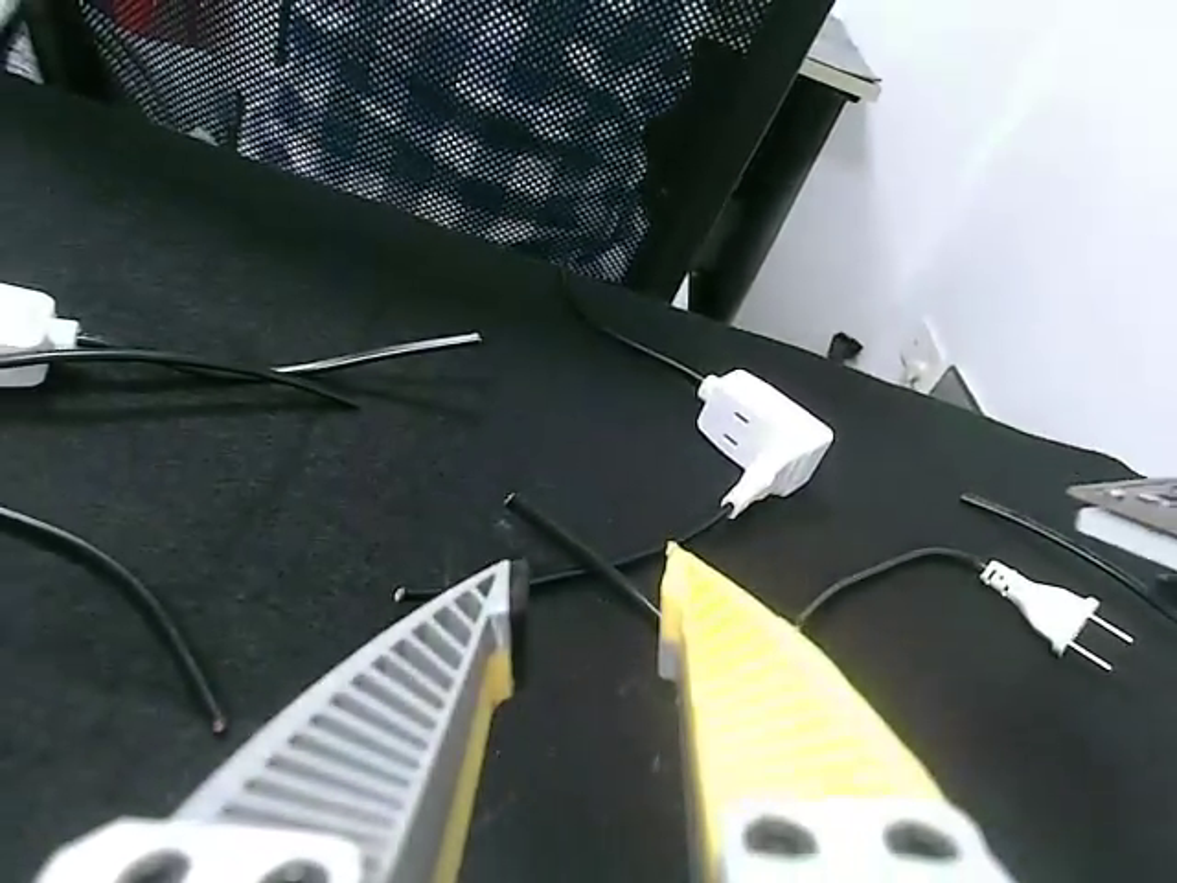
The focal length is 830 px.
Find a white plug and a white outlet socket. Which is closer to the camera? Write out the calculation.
White plug: pixel (749, 422), depth: about 32.1 cm
White outlet socket: pixel (925, 363), depth: about 149.8 cm
Compare the depths: 32.1 < 149.8
Closer: white plug
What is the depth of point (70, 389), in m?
0.248
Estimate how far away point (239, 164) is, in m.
0.384
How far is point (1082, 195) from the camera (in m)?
1.196
